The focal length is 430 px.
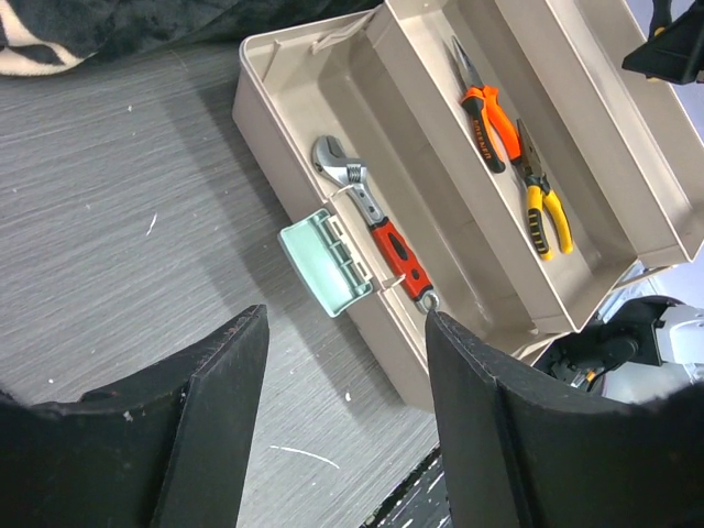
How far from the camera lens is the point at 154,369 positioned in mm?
90

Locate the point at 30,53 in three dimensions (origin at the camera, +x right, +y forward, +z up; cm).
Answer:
(-26.7, 35.4, 17.6)

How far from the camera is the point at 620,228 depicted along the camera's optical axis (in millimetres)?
494

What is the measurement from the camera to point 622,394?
0.708 m

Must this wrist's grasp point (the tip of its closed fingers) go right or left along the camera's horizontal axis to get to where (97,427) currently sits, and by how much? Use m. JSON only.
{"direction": "left", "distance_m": 0.027}

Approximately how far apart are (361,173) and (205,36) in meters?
0.221

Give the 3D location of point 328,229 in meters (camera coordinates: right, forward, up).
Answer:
(-0.022, 0.394, 0.033)

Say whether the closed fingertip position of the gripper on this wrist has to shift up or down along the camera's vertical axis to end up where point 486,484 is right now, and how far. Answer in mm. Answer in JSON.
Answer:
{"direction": "down", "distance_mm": 25}

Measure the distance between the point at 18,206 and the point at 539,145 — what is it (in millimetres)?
530

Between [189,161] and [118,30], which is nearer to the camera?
[118,30]

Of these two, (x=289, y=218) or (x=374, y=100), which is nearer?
(x=289, y=218)

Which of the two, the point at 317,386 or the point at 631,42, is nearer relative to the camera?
the point at 317,386

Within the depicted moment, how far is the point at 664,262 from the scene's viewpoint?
451 millimetres

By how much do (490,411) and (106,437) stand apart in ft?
0.205

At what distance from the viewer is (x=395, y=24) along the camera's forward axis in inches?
16.09

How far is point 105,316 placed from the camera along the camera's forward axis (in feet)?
1.251

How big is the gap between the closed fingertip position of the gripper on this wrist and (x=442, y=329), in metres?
0.040

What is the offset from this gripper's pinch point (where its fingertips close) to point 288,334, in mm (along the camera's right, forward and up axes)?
(-65, 309, -56)

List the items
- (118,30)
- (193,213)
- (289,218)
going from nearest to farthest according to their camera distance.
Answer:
(118,30) < (193,213) < (289,218)

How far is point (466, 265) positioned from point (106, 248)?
1.389ft

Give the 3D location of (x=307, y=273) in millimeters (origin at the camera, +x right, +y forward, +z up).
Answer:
(-39, 376, -6)

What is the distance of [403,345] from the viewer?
0.412 m

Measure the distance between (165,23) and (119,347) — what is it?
0.289 metres

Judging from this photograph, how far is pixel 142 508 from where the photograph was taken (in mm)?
66

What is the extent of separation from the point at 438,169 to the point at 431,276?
136 millimetres

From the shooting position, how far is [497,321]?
1.898 ft

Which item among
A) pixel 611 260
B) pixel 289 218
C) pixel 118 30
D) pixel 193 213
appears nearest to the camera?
pixel 118 30
